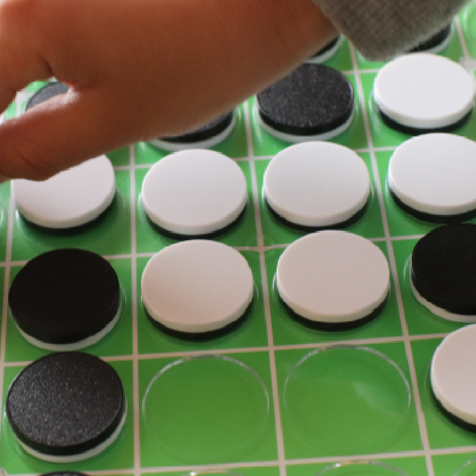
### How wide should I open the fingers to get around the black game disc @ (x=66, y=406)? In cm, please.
3.3 centimeters

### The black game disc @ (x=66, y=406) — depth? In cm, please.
40.6 centimeters

